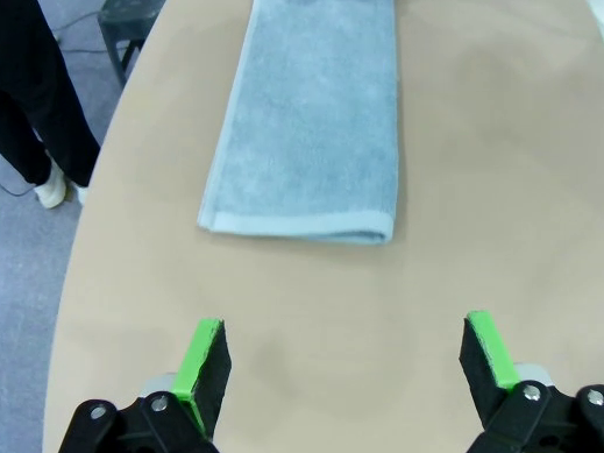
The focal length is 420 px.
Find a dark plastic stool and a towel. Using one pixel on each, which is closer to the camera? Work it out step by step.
Dark plastic stool: at (127, 16), depth ≈ 109.7 cm
Towel: at (305, 164), depth ≈ 37.9 cm
Comparison: 37.9 < 109.7
Closer: towel
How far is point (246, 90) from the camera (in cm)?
41.1
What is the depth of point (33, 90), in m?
0.807
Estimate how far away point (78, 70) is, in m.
1.541
